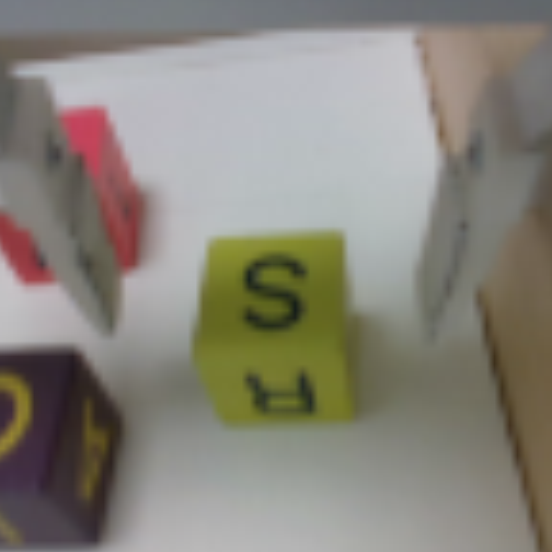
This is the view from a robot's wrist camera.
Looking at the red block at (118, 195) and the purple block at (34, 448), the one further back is the red block.
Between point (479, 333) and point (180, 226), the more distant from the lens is point (180, 226).
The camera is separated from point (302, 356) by 167 millimetres.
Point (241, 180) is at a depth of 251 millimetres.
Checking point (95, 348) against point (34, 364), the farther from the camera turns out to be point (95, 348).
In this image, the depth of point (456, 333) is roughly 211 millimetres.
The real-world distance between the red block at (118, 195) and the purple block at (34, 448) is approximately 83 millimetres.
